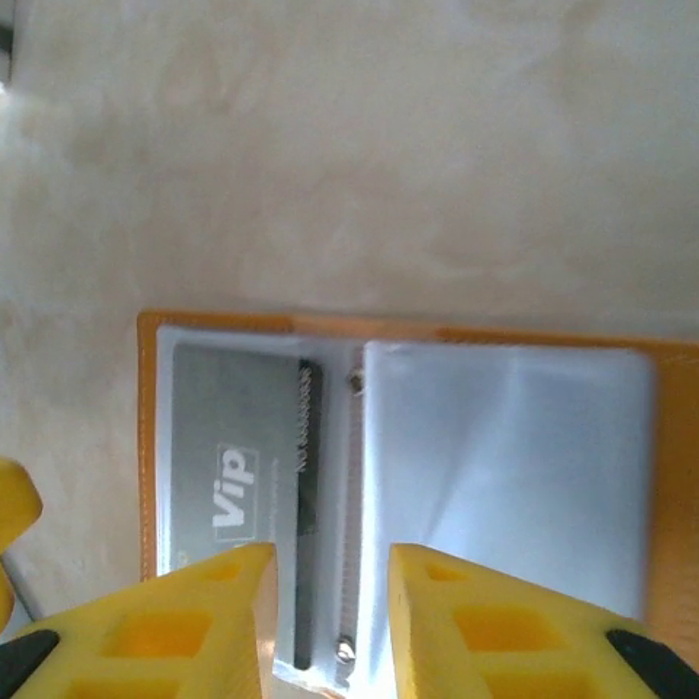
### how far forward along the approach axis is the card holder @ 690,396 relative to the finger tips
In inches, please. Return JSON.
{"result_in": 1.0}

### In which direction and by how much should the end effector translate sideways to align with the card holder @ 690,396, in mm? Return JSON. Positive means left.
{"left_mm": -68}

